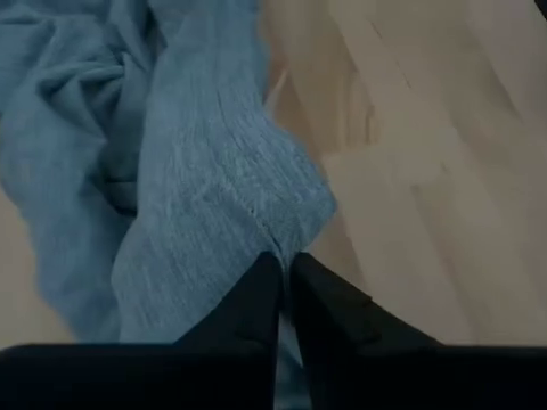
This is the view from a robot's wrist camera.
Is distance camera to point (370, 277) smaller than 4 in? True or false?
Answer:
False
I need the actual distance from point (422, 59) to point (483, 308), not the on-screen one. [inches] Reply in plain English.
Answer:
In the real scene, point (422, 59) and point (483, 308) are separated by 6.9 in, point to point.
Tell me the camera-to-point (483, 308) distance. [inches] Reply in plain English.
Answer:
The z-distance from the camera to point (483, 308) is 8.6 in.
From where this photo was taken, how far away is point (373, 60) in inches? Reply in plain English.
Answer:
The camera sees point (373, 60) at a depth of 10.6 in.
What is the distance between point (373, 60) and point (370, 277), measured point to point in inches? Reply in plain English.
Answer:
The straight-line distance between point (373, 60) and point (370, 277) is 6.1 in.
